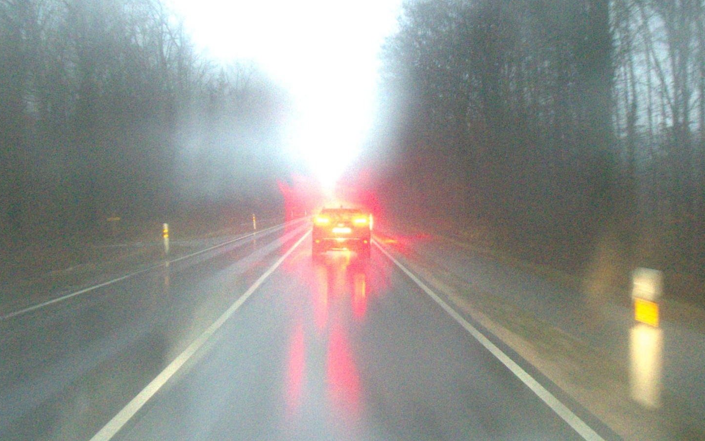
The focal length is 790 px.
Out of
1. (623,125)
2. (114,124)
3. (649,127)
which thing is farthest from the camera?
(114,124)

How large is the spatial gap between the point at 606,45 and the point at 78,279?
51.4 ft

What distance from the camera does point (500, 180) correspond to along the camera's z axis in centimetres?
3818

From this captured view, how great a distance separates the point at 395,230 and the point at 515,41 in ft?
19.8

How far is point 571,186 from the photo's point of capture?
2861 centimetres

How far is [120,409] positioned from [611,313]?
3.98 metres

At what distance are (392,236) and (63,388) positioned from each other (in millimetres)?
16018

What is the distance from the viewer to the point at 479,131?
127 feet

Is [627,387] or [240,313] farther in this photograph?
[240,313]

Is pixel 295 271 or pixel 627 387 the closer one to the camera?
pixel 627 387

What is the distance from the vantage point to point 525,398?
263 inches

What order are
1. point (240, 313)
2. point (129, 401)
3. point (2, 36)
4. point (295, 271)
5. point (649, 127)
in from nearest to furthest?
point (129, 401) → point (240, 313) → point (295, 271) → point (649, 127) → point (2, 36)

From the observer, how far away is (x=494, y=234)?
40.2 m

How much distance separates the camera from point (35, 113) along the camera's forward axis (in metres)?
29.7

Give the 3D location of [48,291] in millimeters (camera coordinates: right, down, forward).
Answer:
(-5986, 1337, 15641)

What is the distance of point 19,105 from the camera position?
1173 inches

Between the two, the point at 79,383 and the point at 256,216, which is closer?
the point at 79,383

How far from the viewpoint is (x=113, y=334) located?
9534 mm

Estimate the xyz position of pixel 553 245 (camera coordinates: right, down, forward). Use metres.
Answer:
(8.69, 1.03, 34.15)

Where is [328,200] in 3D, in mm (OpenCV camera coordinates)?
(-677, -542, 22610)

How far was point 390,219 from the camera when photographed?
22.5 meters

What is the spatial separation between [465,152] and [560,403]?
44.1 meters

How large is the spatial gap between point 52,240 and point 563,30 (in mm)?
20552
